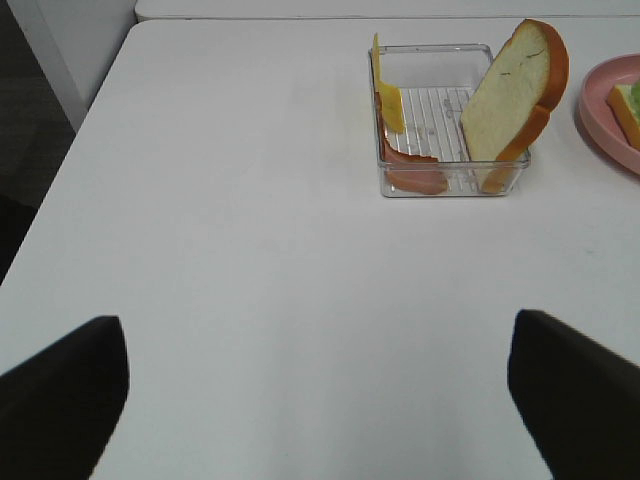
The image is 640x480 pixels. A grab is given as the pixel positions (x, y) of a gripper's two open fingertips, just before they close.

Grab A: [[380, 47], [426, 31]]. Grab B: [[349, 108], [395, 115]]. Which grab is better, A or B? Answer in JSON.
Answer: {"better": "B", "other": "misses"}

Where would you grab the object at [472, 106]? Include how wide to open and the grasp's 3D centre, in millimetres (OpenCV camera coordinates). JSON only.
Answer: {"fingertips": [[478, 78], [581, 79]], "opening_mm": 84, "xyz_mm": [178, -116, 417]}

